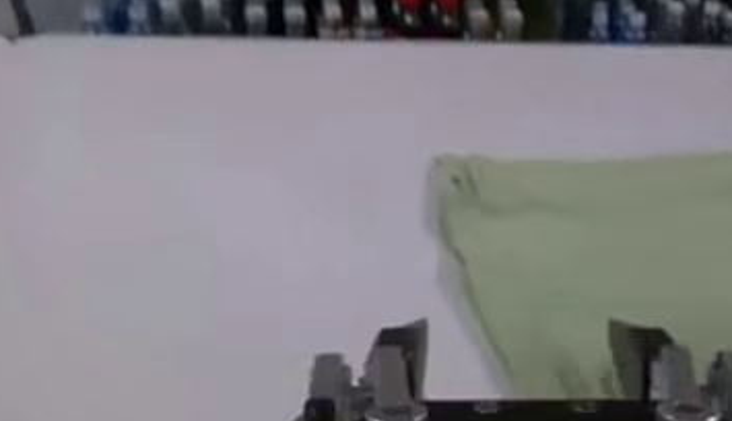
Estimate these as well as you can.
Using depth, how far is the surface at <458, 355> from the surface at <260, 302>?
A. 24cm
B. 16cm
C. 11cm
C
Find how much deeper the surface at <458, 85> is than the surface at <260, 302> in this image.
A. 19cm
B. 51cm
C. 31cm
A
Need to know the nearer one: the surface at <549, 40> or the surface at <409, 256>.
A. the surface at <409, 256>
B. the surface at <549, 40>
A
Does the surface at <458, 355> or the surface at <141, 31> sit farther from the camera?
A. the surface at <458, 355>
B. the surface at <141, 31>
B
Give me the range from the camera to the surface at <238, 267>.
A. 39cm
B. 112cm
C. 66cm
A
need distance the surface at <409, 256> to the surface at <238, 267>
A. 9cm
B. 3cm
C. 5cm
D. 16cm
A
dist the surface at <549, 40> to the surface at <141, 31>?
A. 44cm
B. 77cm
B
